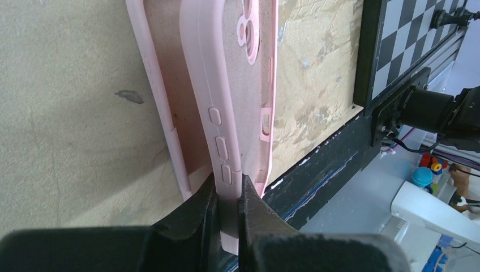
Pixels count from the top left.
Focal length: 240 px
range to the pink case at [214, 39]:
75 mm
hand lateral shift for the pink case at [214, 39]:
left: 1 mm
